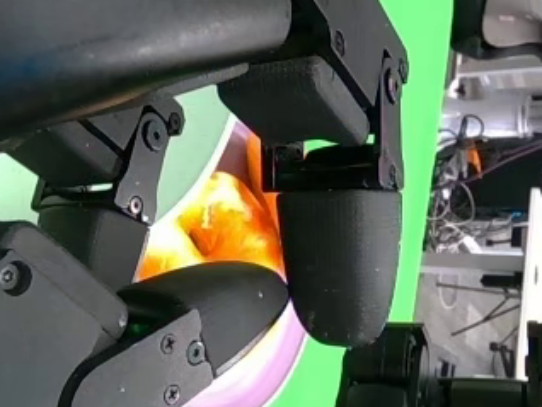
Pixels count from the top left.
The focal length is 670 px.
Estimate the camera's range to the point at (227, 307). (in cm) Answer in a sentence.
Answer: Measured from the camera, the point at (227, 307) is 12.0 cm away.
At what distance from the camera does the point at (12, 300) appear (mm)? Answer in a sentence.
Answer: The depth of the point at (12, 300) is 85 mm.
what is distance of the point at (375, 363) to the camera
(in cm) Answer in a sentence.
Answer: The camera sees the point at (375, 363) at a depth of 21.6 cm.
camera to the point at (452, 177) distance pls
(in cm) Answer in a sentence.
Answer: The distance between the lens and the point at (452, 177) is 288.1 cm.
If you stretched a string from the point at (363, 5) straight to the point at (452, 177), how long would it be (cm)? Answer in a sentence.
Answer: As the crow flies, the point at (363, 5) to the point at (452, 177) is 286.1 cm.
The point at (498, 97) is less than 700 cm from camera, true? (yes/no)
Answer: yes
